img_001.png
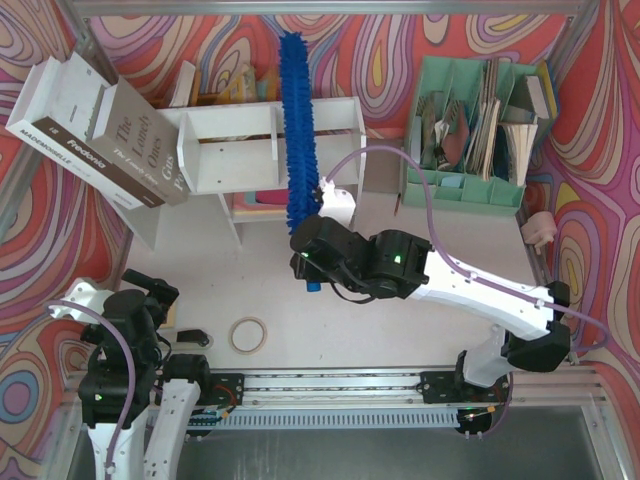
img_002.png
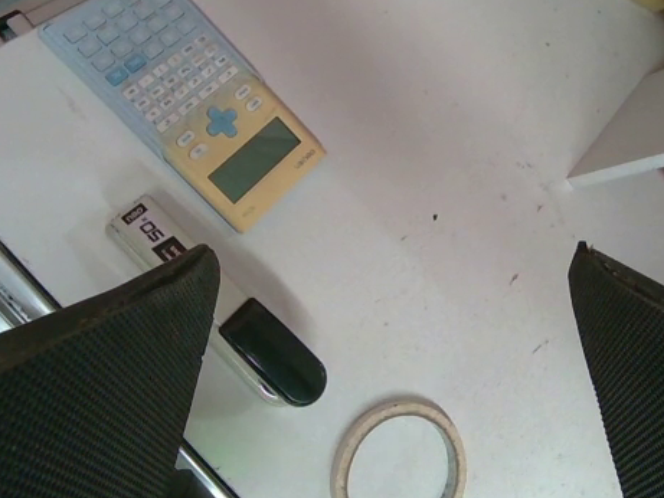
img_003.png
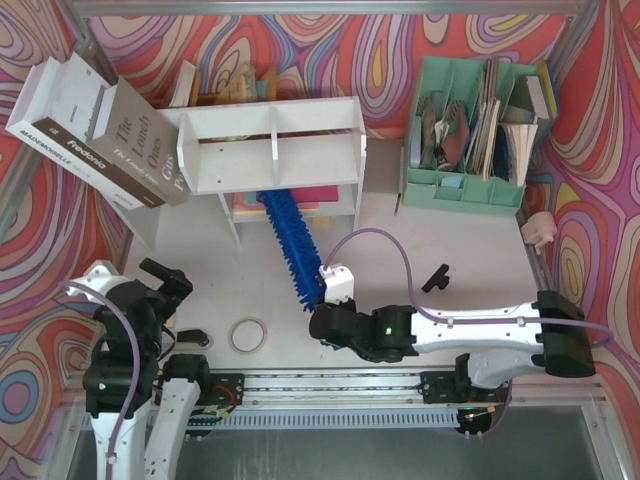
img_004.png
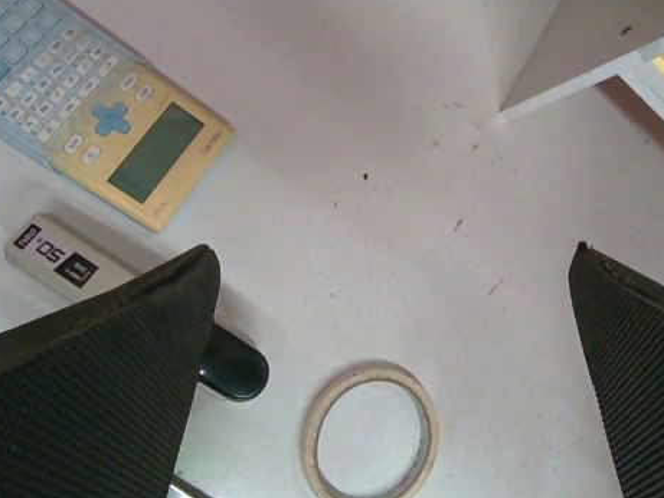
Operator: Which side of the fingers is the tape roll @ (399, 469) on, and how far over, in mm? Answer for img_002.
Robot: That's 2 mm right.
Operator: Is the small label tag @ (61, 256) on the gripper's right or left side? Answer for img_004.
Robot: Left for the small label tag @ (61, 256).
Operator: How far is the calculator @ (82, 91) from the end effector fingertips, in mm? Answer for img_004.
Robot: Looks like 251 mm.
